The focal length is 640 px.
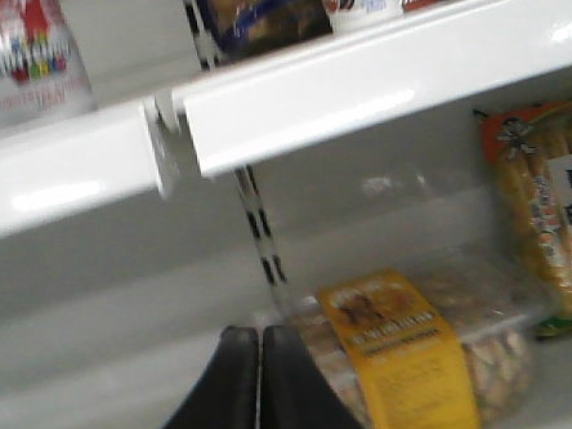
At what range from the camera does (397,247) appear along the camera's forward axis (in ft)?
2.085

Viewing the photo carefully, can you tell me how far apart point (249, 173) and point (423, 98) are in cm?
39.0

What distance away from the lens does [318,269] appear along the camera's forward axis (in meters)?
0.636

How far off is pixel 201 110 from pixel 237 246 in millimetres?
406

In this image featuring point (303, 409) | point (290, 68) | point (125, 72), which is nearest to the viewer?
point (303, 409)

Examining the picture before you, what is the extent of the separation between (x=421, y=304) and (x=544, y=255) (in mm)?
138

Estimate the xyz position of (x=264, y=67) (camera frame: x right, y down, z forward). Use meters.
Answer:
(-0.007, -0.052, 0.226)

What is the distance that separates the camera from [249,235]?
2.043ft

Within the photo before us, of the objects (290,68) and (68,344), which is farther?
(68,344)

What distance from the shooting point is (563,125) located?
0.571 metres

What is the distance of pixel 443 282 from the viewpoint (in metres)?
0.547

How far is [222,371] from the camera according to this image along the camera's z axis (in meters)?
0.096

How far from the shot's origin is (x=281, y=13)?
0.462 meters

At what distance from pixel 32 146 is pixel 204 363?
46.2 cm

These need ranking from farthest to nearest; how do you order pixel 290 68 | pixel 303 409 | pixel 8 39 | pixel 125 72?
pixel 125 72, pixel 8 39, pixel 290 68, pixel 303 409

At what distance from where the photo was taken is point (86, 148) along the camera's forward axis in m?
0.236

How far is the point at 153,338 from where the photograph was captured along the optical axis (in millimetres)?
648

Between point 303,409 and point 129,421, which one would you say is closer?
point 303,409

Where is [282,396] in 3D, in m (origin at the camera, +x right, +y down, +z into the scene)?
(0.000, 0.026, 0.090)

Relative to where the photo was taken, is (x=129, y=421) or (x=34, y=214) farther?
(x=129, y=421)

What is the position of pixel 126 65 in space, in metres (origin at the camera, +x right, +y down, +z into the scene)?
(-0.144, -0.136, 0.573)

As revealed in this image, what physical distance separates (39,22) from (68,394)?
451 mm

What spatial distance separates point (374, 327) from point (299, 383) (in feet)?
1.326
